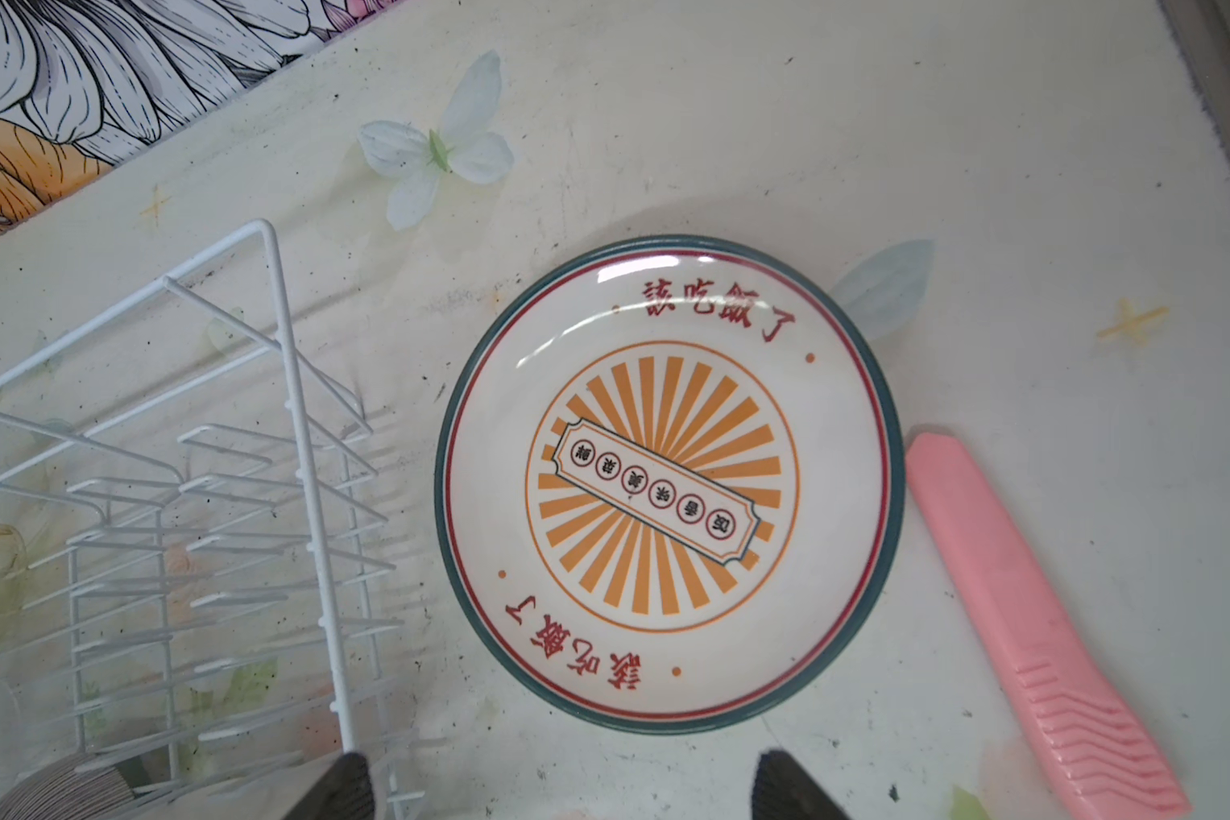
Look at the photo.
Let's figure out how wide the plate is.
A) 11.1 inches B) 7.8 inches C) 15.7 inches D) 22.3 inches
B
Which is more close to camera, the plate or the dish rack?
A) the dish rack B) the plate
B
What distance separates the dish rack at <198, 648> from the plate at <671, 482>?
A) 2.9 inches B) 7.7 inches C) 12.5 inches D) 4.7 inches
C
